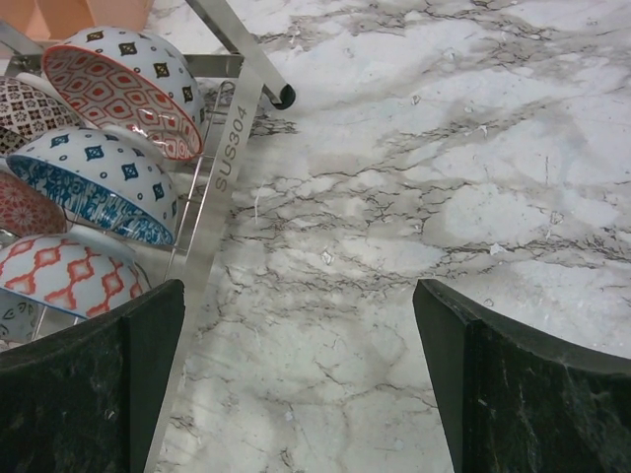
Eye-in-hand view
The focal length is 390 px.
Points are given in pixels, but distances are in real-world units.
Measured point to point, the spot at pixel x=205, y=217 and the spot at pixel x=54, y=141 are 10.1cm apart.
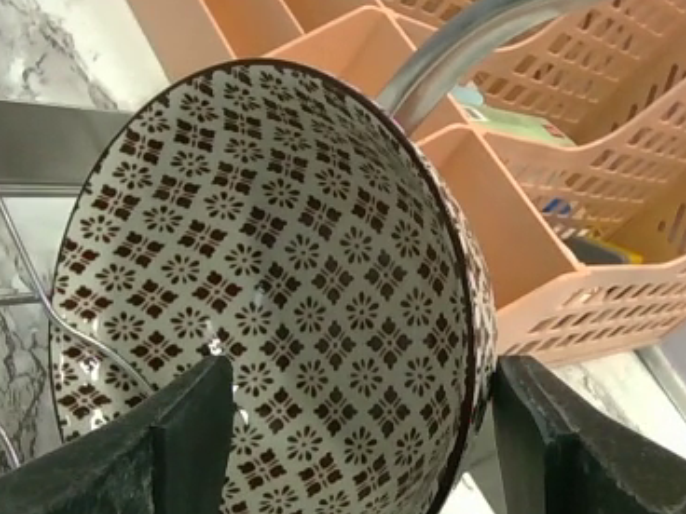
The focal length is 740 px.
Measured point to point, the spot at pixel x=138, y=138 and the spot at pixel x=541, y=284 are 17.6cm apart.
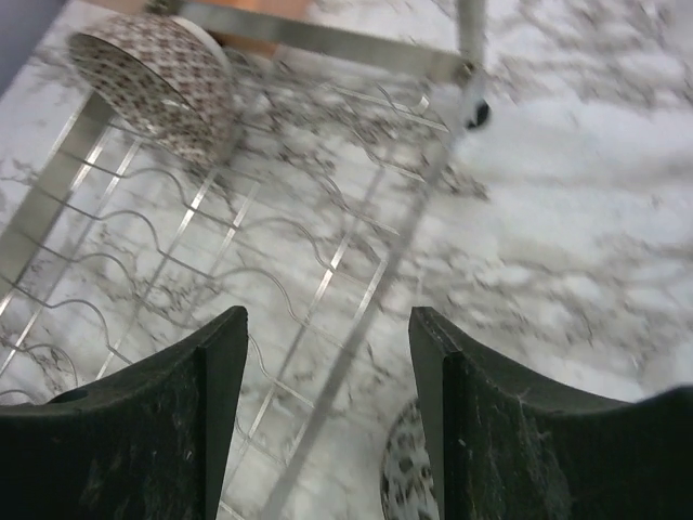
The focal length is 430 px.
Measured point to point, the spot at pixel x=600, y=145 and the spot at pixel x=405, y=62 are 14.7cm apart.
